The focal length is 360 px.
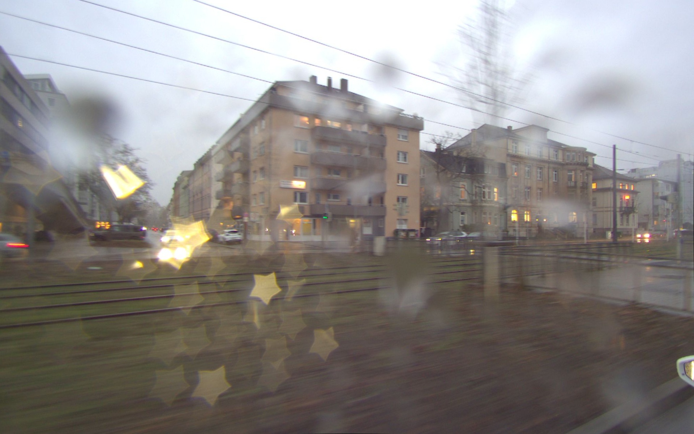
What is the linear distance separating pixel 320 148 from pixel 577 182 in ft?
173

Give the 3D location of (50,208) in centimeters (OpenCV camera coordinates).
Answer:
(-3171, -118, 3774)

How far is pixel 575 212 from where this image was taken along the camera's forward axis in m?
66.3

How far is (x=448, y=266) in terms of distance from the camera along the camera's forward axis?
13751 millimetres

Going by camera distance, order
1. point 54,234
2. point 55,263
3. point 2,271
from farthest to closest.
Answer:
point 54,234
point 55,263
point 2,271

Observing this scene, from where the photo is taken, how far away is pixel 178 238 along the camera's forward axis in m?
33.7

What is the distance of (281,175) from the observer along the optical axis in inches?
1516

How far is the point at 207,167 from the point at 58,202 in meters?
35.3

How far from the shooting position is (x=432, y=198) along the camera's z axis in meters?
54.8

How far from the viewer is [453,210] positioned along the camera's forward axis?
5237 cm

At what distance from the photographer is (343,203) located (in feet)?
134

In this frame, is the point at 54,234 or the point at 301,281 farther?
the point at 54,234

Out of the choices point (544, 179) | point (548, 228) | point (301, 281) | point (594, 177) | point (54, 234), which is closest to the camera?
point (301, 281)

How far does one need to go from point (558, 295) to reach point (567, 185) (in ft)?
230

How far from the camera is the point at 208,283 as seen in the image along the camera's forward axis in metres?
9.73

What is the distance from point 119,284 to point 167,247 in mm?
26103

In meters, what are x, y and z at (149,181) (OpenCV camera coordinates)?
(-18.72, -3.47, 33.26)

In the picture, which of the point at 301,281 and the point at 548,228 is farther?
the point at 548,228

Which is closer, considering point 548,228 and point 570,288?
point 570,288

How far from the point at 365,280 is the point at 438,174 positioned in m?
46.1

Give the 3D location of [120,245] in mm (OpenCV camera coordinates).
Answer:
(-19827, 2102, 30815)

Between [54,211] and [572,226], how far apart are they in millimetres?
78421

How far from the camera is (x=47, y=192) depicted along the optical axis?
31638mm
